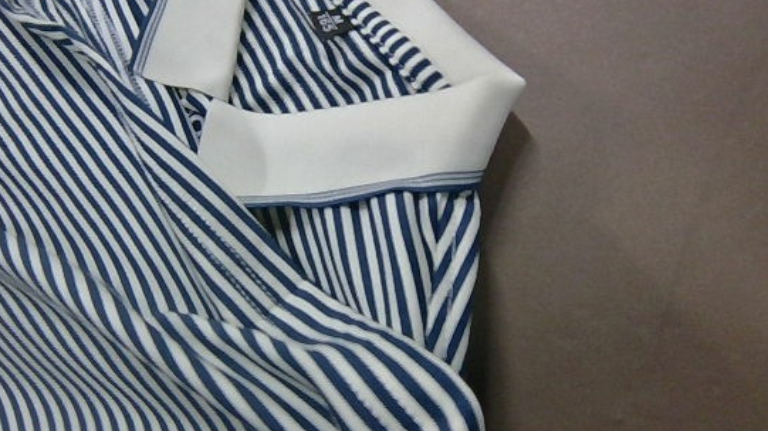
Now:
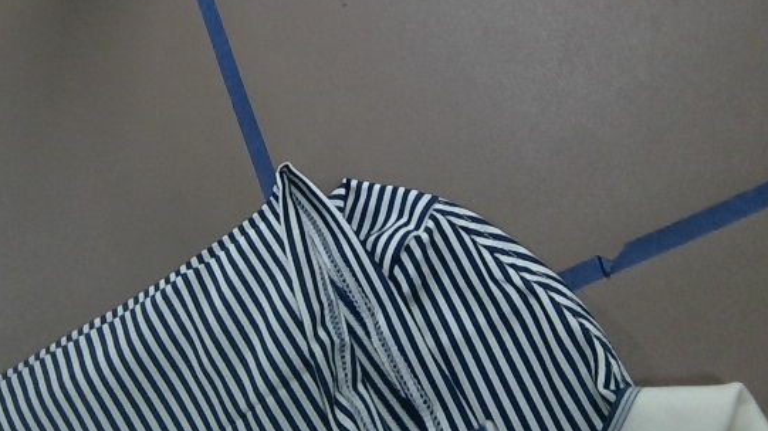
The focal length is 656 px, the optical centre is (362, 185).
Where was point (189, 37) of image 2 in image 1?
out of view
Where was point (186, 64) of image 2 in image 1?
out of view
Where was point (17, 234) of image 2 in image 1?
out of view
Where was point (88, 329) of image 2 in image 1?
out of view
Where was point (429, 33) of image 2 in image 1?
out of view
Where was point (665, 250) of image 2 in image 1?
out of view
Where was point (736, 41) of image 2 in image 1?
out of view
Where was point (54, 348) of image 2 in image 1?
out of view
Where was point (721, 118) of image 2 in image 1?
out of view
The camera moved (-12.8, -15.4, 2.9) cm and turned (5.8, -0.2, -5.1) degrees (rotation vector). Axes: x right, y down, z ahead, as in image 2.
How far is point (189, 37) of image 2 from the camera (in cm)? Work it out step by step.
In image 1: out of view, so can't triangulate
Depth ≈ 38.5 cm
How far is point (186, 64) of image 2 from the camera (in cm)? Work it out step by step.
In image 1: out of view, so can't triangulate
Depth ≈ 37.9 cm
